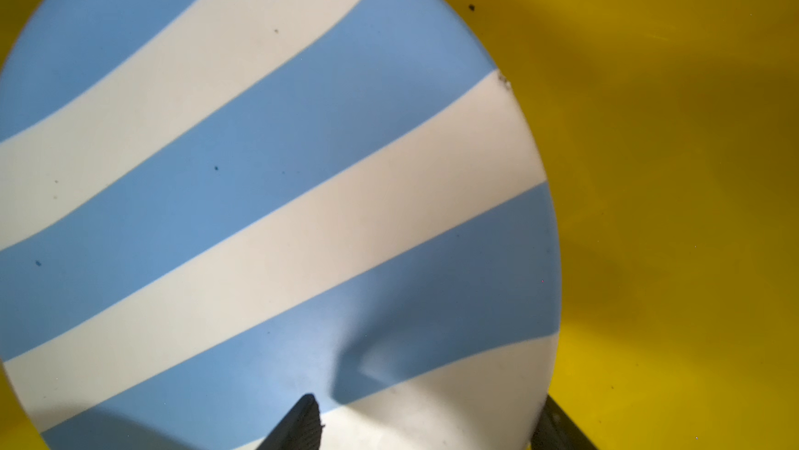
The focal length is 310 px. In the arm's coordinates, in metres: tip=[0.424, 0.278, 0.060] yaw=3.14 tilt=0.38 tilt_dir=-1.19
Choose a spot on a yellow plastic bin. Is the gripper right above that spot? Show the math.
Yellow plastic bin: at (715, 204)
Going straight down, the gripper lands at: (420, 410)
Error right in the image ~ 0.104 m
Error up in the image ~ 0.057 m
Image right, in the arm's axes = (cos(yaw), sin(yaw)) = (cos(3.14), sin(3.14)) = (-1.000, 0.002)
Image up, in the arm's axes = (-sin(yaw), cos(yaw)) = (-0.002, -1.000)
Move = error right * image right + error up * image up = 0.104 * (-1.000, 0.002) + 0.057 * (-0.002, -1.000) = (-0.104, -0.057) m
New position = tip + move = (0.424, 0.278) + (-0.104, -0.057) = (0.320, 0.221) m
Distance to move = sqrt((-0.104)**2 + (-0.057)**2) = 0.119 m
Lined up (within 0.02 m)? 0.119 >= 0.02, so no
